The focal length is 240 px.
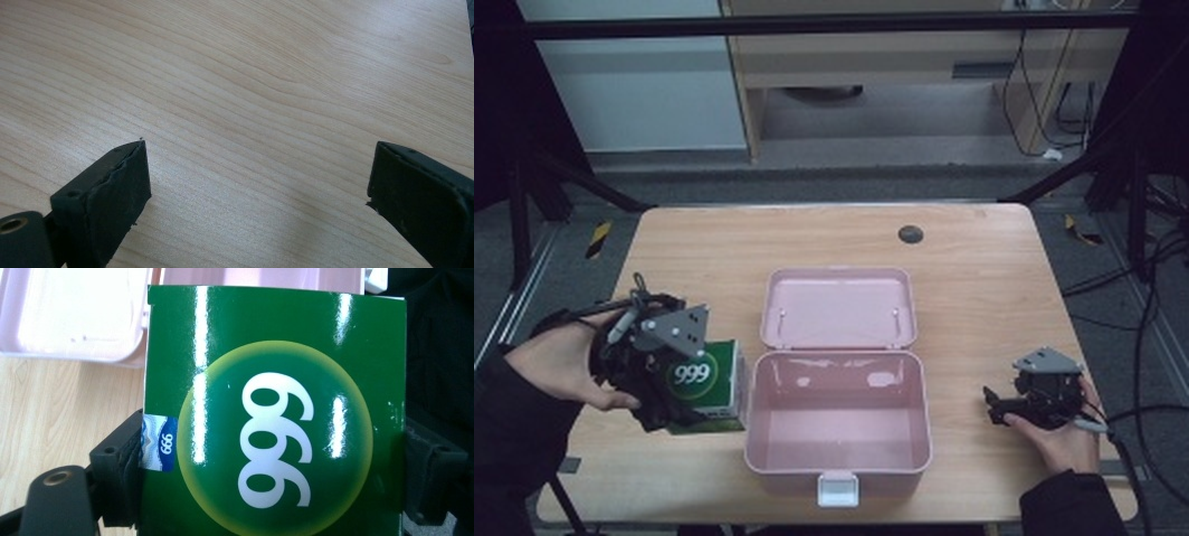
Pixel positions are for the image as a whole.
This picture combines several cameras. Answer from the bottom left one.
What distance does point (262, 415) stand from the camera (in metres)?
0.071

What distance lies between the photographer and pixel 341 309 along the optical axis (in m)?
0.071

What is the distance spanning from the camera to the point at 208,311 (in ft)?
0.235

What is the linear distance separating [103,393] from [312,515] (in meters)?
0.331

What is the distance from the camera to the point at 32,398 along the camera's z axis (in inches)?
11.70

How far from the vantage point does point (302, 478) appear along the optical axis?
0.229ft

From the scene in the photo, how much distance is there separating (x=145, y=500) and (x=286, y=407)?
0.050 meters

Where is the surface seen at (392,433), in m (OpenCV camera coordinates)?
(0.046, 0.009, 0.071)

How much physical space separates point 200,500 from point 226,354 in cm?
4.3

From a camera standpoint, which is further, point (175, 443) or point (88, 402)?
point (88, 402)

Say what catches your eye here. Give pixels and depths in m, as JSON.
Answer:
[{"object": "box", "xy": [274, 413], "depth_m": 0.070}, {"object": "small blue sticker", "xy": [159, 445], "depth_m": 0.071}]

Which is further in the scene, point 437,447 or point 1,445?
point 1,445

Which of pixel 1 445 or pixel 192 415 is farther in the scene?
pixel 1 445

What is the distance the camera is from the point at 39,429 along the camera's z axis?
0.285 meters

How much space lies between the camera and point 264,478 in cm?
7.0

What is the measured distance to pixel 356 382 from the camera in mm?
71

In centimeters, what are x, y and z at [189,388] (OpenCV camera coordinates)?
(-1.4, -0.4, 7.1)

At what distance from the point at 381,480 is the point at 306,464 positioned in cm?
2.3
